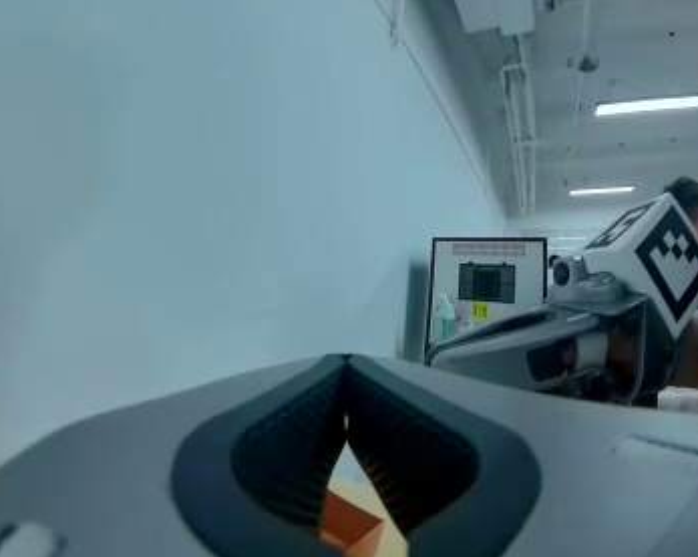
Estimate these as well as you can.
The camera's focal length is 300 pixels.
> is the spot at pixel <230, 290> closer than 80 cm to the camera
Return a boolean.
true
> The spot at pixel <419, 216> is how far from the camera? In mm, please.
Close to 1370 mm.
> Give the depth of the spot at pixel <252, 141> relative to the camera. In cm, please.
54.5 cm from the camera.
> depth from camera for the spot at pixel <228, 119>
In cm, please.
Approximately 49.0 cm.
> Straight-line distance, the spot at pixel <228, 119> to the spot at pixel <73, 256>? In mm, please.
Estimated: 353 mm.
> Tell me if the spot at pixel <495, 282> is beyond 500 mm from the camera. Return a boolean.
true
